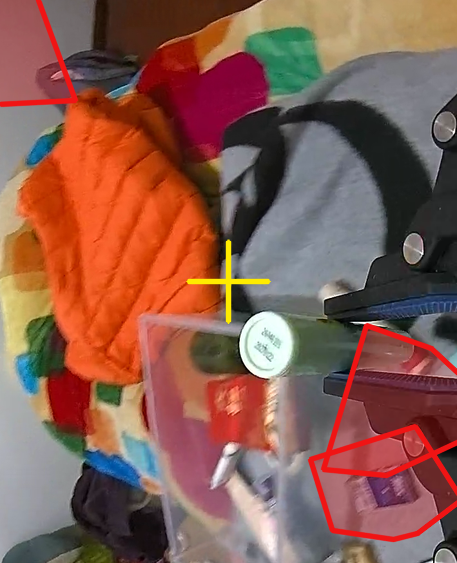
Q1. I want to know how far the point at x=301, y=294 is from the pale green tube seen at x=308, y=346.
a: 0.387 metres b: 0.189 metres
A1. b: 0.189 metres

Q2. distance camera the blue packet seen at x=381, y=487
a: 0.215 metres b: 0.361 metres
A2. a: 0.215 metres

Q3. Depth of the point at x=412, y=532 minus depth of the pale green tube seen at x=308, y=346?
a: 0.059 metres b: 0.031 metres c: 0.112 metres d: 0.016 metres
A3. c: 0.112 metres

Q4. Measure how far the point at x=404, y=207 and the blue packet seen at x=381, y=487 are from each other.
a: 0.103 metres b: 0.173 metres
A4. b: 0.173 metres

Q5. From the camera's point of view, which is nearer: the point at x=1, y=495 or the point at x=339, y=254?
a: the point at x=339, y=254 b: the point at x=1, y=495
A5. a: the point at x=339, y=254

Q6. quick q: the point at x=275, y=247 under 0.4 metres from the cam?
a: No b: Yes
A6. b: Yes

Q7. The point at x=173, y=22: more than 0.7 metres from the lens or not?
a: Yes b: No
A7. a: Yes

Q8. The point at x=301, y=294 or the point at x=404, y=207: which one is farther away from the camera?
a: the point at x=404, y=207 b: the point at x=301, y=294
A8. b: the point at x=301, y=294

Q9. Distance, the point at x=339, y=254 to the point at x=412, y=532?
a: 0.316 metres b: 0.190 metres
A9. b: 0.190 metres

